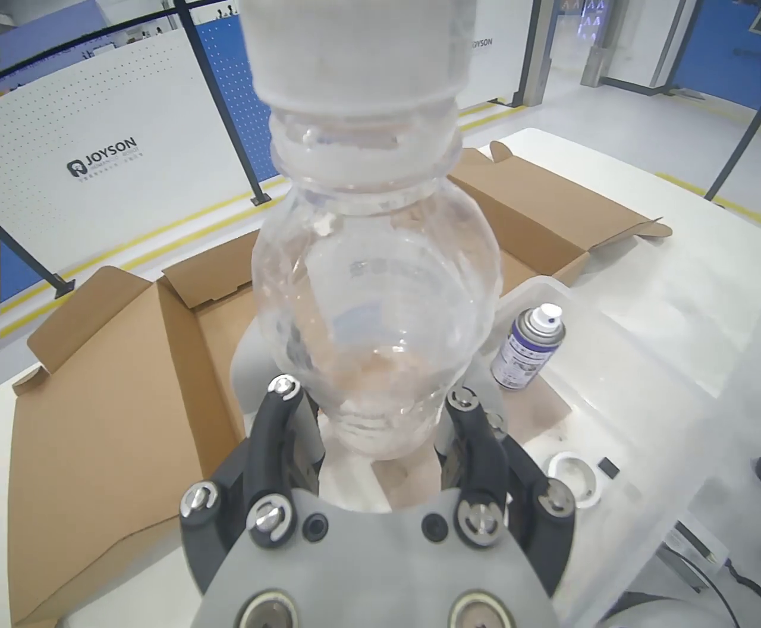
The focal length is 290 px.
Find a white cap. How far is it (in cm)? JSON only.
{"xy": [545, 319], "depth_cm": 23.3}
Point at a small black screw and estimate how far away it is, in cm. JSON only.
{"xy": [434, 524], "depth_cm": 6.1}
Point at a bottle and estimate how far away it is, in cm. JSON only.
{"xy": [376, 278], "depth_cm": 6.9}
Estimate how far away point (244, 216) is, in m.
2.07
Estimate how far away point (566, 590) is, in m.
0.21
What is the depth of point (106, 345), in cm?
34.9
